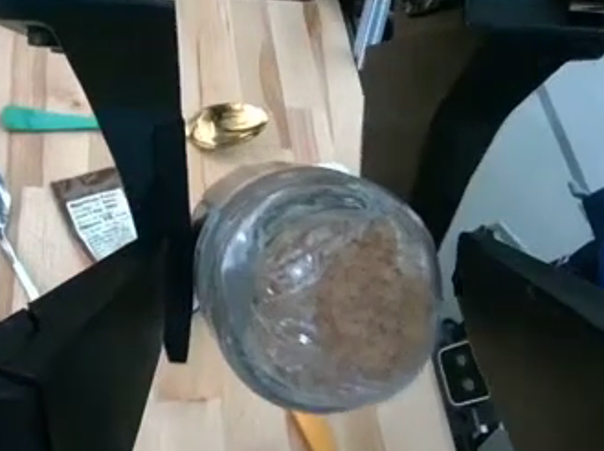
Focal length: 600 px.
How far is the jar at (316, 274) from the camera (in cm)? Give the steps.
Real span: about 3.9 cm
Endpoints: (316, 165), (316, 413)
Span in the image = 413 - 165 = 248 px
Depth = focal length * real span / span in the image = 600 * 3.9 / 248 = 9.4 cm
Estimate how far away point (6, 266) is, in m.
0.37
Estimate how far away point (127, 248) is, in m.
0.10
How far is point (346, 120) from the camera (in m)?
0.58
